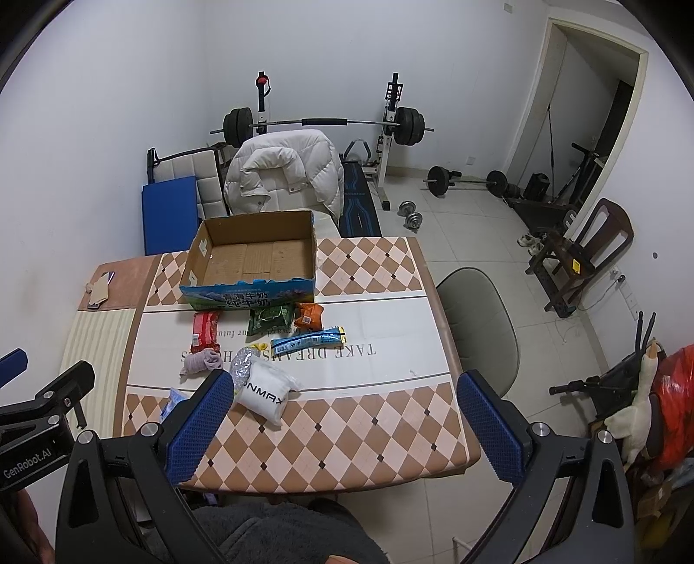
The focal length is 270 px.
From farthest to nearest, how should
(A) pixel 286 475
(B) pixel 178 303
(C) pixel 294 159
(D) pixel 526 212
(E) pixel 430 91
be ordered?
(D) pixel 526 212
(E) pixel 430 91
(C) pixel 294 159
(B) pixel 178 303
(A) pixel 286 475

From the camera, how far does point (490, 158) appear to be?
211.6 cm

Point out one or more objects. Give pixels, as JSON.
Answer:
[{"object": "doorway", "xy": [608, 143]}]

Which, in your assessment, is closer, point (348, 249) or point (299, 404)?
point (299, 404)

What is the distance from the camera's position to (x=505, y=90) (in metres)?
1.467

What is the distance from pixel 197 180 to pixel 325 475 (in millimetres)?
1321

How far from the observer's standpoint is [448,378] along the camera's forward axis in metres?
0.649

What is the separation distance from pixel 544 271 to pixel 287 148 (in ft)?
6.775

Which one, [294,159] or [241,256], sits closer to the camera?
[241,256]

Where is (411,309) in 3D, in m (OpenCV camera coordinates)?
(0.179, 0.044, 0.757)

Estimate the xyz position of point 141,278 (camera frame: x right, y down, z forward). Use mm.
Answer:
(-743, -56, 737)

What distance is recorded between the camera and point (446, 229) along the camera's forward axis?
1.970 metres

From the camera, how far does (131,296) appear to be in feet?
2.279

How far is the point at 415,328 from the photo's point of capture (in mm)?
723

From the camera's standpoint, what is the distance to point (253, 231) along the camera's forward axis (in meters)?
0.825

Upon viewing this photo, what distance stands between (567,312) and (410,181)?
5.862 feet

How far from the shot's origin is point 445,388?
2.080ft

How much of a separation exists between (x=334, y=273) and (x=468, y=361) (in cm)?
45.9
